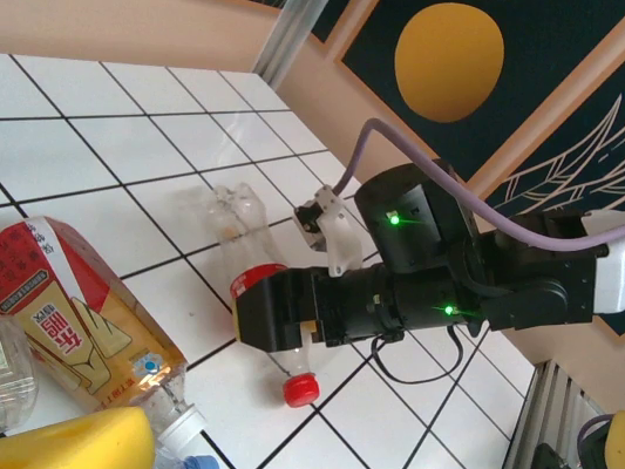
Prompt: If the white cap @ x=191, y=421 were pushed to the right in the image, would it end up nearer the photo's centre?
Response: yes

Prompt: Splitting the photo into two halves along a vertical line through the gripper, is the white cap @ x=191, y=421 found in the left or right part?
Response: left

